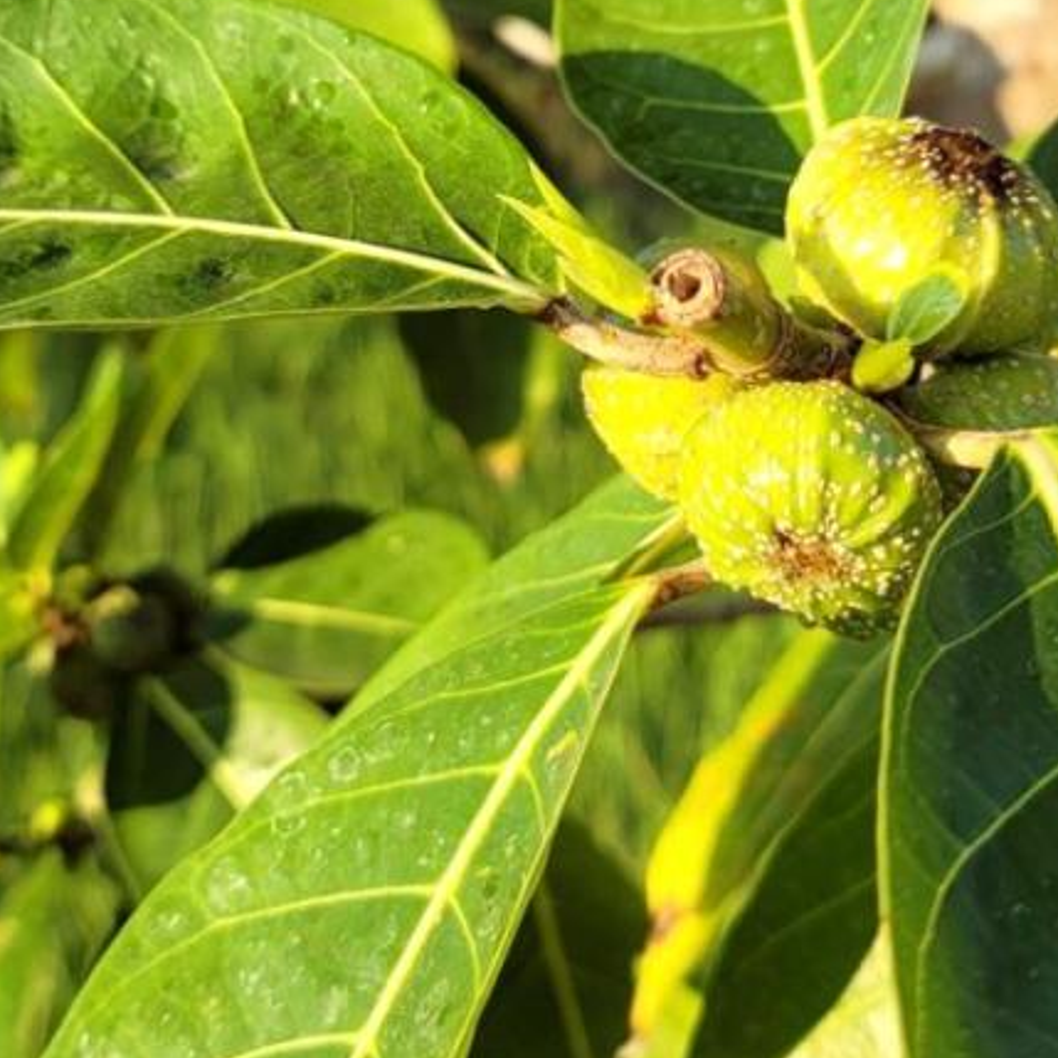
Operator: Tell me the distance between the camera and the surface at (847, 529). I need it in cm. Leave out the unit.
Robot: 24.9
Operator: How distant is the green fig fruit at (926, 233) from the unripe fig at (810, 501) (cm)? Leave out the unit.
Robot: 2.3
Operator: Quick one: depth of the unripe fig at (810, 501) (cm)? Leave out the unit.
Robot: 24.6
